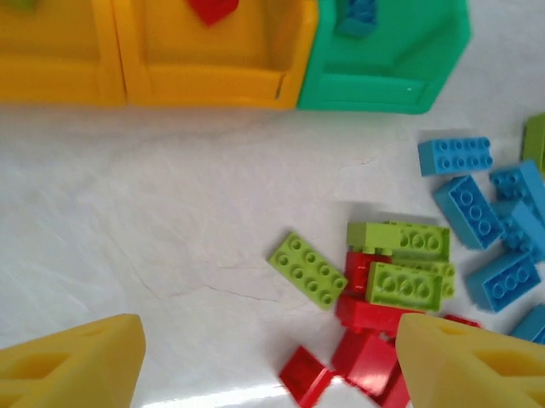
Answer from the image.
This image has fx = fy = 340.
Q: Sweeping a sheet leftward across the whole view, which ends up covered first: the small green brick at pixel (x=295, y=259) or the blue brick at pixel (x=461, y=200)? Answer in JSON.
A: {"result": "the blue brick"}
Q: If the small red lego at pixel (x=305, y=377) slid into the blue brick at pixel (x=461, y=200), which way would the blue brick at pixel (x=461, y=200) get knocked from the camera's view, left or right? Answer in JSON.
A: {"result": "right"}
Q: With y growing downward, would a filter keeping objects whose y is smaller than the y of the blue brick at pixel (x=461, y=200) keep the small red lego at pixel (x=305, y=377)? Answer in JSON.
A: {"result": "no"}
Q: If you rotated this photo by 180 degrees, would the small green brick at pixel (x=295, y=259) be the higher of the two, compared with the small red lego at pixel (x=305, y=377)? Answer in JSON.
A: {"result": "no"}
